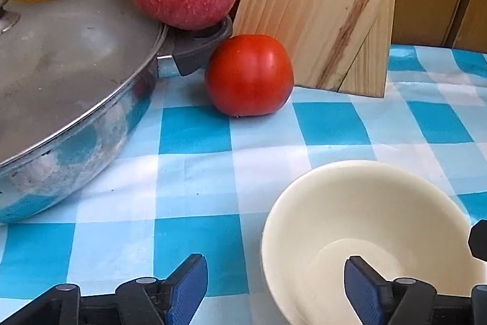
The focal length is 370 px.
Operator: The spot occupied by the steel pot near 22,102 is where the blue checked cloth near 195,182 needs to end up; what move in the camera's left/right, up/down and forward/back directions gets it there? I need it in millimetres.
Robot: left by 161, up by 68, forward by 3
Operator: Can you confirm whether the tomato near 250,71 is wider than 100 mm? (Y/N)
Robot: N
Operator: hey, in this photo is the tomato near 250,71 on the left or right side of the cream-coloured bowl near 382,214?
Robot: left
